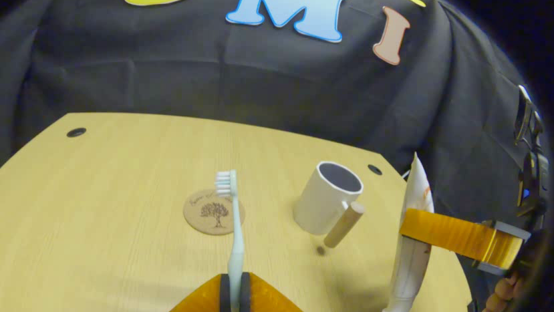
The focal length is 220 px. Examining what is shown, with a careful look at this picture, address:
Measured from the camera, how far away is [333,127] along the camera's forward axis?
2.940 ft

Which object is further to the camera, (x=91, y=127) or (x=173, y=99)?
(x=173, y=99)

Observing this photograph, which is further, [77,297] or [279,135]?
[279,135]

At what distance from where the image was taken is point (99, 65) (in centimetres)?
56.1

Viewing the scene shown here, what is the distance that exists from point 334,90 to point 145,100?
737 millimetres

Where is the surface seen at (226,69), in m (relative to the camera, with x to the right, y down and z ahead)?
(-0.165, -0.363, 0.707)

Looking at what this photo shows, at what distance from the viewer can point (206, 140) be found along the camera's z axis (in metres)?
0.552

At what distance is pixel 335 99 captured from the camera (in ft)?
2.734

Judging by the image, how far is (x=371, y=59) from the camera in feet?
2.370

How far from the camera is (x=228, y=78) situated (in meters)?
0.725

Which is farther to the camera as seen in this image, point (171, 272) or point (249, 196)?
point (249, 196)

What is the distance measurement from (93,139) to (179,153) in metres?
0.271

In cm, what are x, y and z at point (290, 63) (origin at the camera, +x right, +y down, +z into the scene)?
(6.5, -39.6, 73.5)

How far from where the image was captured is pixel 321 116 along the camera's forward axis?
86.2 centimetres

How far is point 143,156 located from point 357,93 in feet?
2.673

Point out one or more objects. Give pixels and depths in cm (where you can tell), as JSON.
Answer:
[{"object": "cup", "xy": [327, 197], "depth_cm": 30.2}, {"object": "round wooden coaster", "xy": [208, 212], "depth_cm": 30.6}, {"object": "bench", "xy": [75, 245], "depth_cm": 16.2}, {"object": "toothbrush", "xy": [237, 248]}]

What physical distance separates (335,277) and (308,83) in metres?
0.735

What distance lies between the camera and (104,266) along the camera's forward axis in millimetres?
159
